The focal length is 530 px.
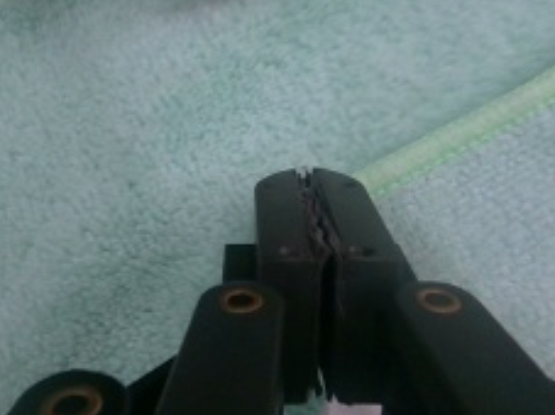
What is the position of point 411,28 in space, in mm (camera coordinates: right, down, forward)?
(36, -48, 140)

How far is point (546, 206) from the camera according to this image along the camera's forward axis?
0.339 ft

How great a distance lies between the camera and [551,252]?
0.100 m

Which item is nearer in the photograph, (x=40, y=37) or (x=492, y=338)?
(x=492, y=338)

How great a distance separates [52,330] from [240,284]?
64mm

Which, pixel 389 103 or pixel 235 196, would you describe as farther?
pixel 389 103

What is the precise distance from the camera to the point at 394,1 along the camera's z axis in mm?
142

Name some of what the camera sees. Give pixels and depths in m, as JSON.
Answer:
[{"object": "towel", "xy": [45, 135], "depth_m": 0.130}]

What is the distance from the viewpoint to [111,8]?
142 mm

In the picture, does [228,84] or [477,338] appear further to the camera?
[228,84]

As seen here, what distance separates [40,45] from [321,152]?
8.4cm

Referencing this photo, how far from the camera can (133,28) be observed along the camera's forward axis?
0.459 feet

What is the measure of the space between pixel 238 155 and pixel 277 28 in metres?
0.046

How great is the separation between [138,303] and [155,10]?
8.4cm

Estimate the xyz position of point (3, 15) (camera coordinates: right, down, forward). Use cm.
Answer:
(-7.6, -5.3, 14.1)

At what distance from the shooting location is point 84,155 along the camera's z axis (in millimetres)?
129

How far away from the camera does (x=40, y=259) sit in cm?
12.1

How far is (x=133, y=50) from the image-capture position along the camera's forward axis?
13.8 centimetres
